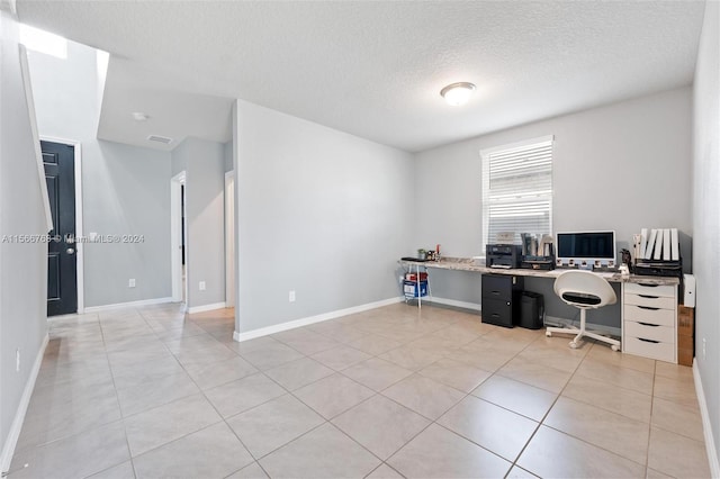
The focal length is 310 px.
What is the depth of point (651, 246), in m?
2.979
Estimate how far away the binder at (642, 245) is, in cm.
304.1
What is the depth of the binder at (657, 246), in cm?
294.3
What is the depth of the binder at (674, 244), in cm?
287.7
